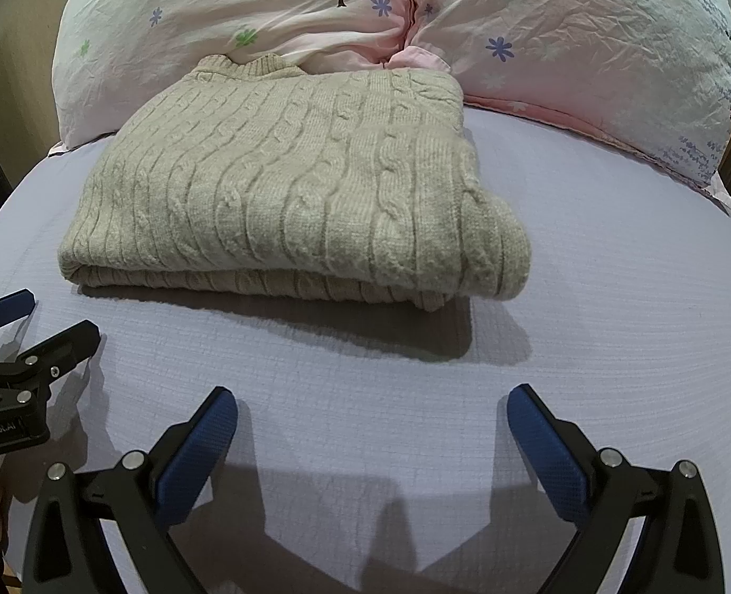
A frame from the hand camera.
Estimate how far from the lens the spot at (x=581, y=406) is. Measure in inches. 4.1
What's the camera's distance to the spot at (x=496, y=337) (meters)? 0.124
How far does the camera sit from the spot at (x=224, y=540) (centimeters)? 8.1
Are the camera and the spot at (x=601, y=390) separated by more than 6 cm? yes
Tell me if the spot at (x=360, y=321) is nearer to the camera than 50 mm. no
